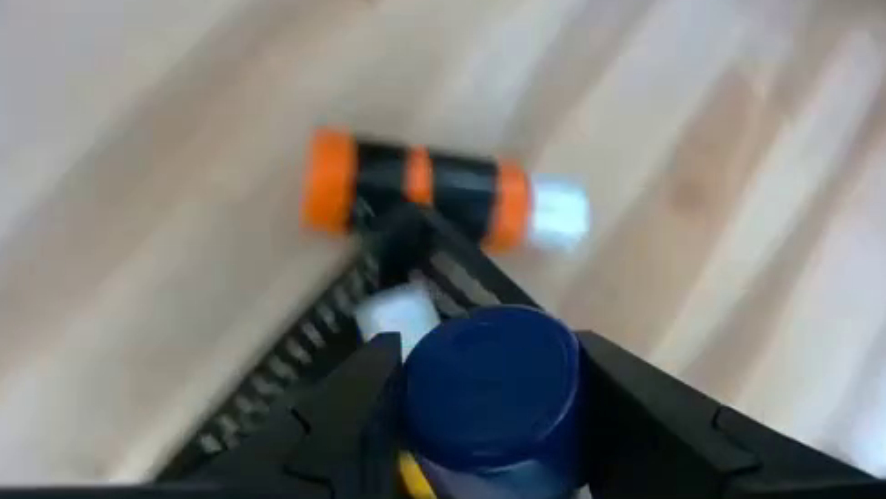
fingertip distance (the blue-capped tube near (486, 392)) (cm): 2
